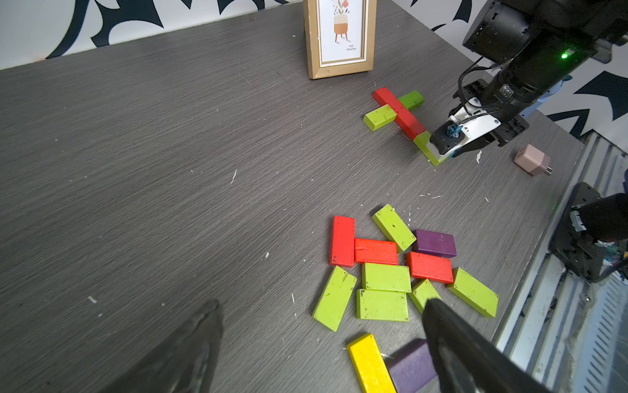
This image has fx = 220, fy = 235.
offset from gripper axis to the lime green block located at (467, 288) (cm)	19.1 right / 14.8 down
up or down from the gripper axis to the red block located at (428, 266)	down
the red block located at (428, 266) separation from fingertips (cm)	24.2
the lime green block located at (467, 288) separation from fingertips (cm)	27.8
